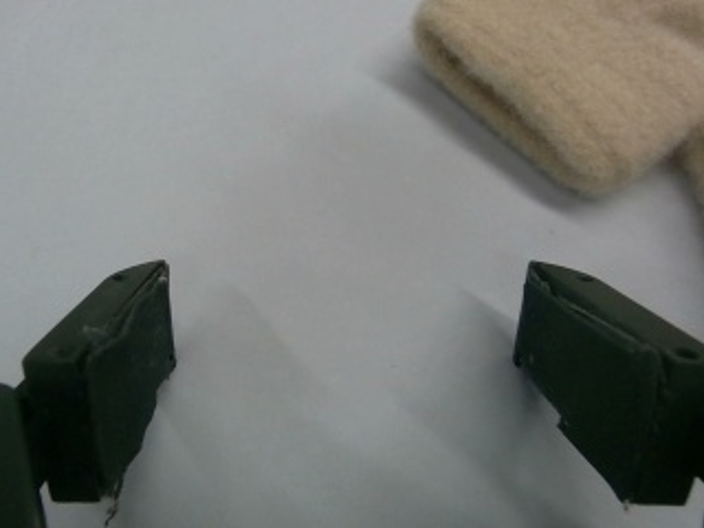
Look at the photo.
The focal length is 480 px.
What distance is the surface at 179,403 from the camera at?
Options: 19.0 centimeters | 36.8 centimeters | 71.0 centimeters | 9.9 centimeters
9.9 centimeters
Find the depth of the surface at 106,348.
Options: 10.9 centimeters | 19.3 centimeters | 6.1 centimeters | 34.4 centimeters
6.1 centimeters
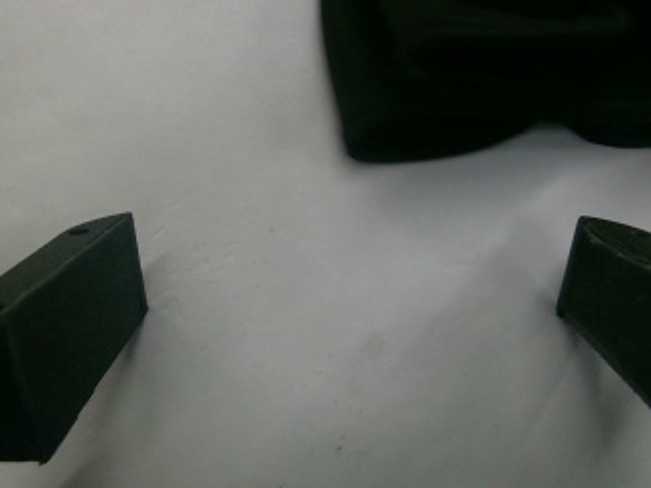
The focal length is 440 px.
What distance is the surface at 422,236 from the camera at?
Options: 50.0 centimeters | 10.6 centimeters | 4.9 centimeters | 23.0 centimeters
10.6 centimeters
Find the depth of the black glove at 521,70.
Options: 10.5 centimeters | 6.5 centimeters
10.5 centimeters
